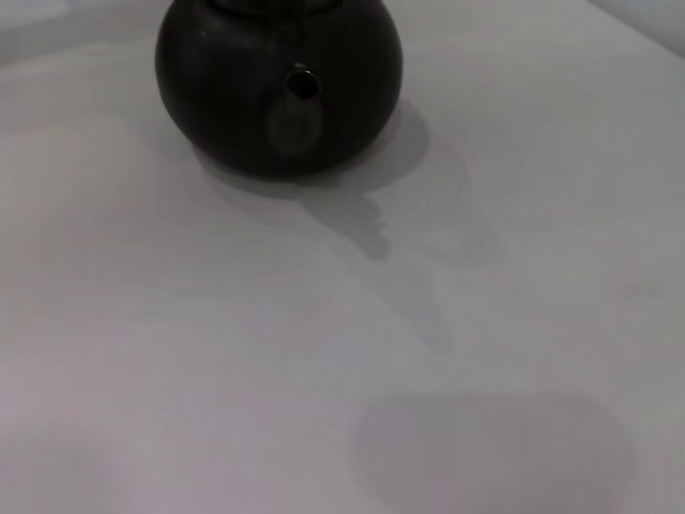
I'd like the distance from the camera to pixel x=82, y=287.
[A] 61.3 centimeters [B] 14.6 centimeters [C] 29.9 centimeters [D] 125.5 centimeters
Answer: [C]
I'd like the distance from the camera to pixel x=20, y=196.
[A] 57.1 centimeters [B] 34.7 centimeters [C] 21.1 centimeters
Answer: [B]
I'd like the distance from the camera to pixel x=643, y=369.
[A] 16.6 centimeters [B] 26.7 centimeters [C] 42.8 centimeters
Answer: [B]
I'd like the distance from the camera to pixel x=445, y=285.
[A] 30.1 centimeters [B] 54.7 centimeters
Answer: [A]
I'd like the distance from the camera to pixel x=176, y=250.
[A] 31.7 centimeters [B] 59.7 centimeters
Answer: [A]
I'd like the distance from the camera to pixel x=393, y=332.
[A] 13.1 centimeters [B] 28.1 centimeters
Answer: [B]
